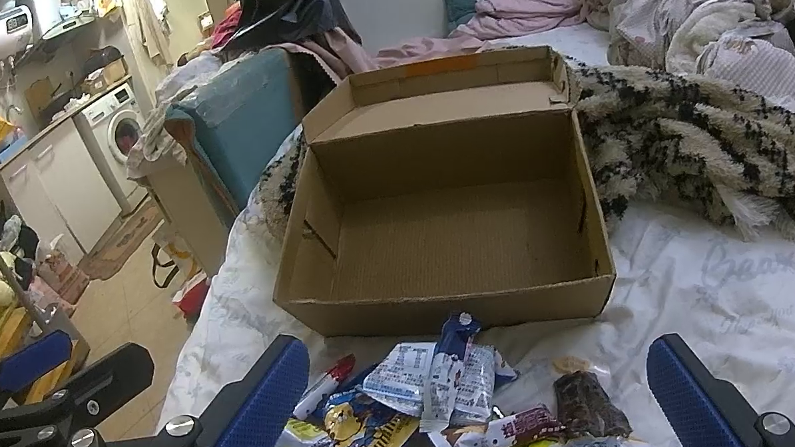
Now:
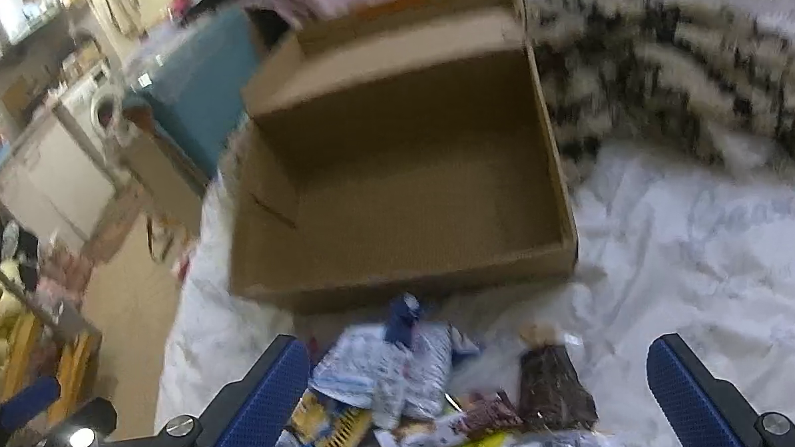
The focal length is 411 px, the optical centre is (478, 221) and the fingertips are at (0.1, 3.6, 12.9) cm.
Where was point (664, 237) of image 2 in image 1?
[683, 284]
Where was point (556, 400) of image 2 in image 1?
[593, 415]
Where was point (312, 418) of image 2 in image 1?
[347, 428]
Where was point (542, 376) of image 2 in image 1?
[578, 396]
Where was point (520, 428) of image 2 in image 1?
[563, 435]
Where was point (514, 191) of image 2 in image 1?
[549, 238]
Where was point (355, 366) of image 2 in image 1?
[405, 375]
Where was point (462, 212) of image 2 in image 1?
[500, 253]
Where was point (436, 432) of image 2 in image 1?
[488, 432]
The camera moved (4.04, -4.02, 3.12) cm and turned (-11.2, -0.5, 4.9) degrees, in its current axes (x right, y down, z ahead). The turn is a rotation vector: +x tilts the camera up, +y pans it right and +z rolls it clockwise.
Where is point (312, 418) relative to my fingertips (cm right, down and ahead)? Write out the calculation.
Match in image 1: (347, 428)
Lens distortion: significant, but it mostly cancels in the depth
With the camera's turn undone = (347, 428) rotated by (11.2, 0.5, -4.9) degrees = (374, 344)
Parallax in y = 344 - 418 = -74 px
Pixels from centre = 344 - 221 = 123 px
Depth = (focal length * move down - pixels from centre * move ahead) / parallax = (411 * (-4.02) - 123 * 3.12) / (-74) = (-1652.22 - 383.76) / (-74) = -2035.98 / (-74) = 27.5 cm
Right of the camera: about -12.8 cm
Down from the camera: about 15.3 cm
Offset = (right, down, depth) - fingertips = (-12.8, 15.3, 27.5) - (0.1, 3.6, 12.9) = (-12.9, 11.7, 14.6) cm
Between the fingers? no
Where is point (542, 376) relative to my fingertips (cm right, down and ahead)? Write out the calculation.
Match in image 1: (578, 396)
Lens distortion: too large to triangulate
Depth: about 26.7 cm
Right of the camera: about 4.5 cm
Down from the camera: about 10.6 cm
Offset = (right, down, depth) - fingertips = (4.5, 10.6, 26.7) - (0.1, 3.6, 12.9) = (4.4, 7.0, 13.8) cm
Between the fingers? no
